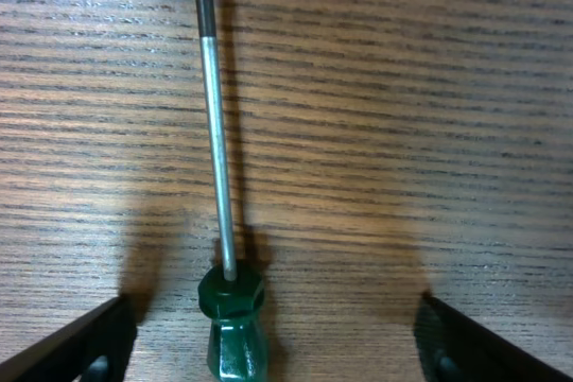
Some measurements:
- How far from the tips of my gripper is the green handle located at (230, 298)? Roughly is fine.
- Something like 2 cm.
